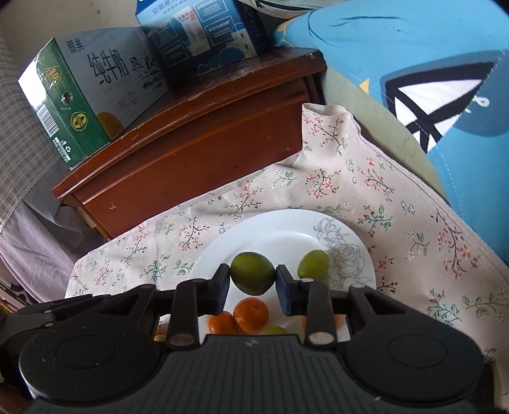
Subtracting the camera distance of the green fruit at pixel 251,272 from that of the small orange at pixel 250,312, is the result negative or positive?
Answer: Positive
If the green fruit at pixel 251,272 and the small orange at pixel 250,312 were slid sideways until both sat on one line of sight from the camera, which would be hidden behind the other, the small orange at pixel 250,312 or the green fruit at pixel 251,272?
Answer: The small orange
